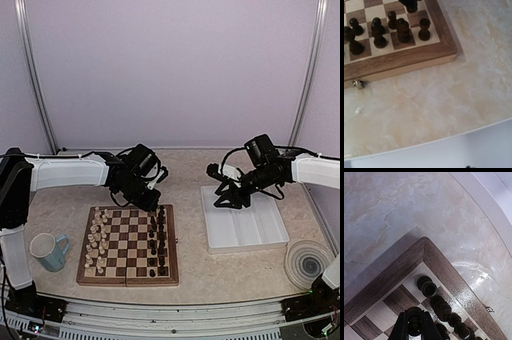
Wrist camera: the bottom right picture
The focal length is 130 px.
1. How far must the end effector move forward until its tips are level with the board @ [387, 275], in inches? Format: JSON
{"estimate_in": 1.9}
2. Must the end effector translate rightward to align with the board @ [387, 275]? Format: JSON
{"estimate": false}
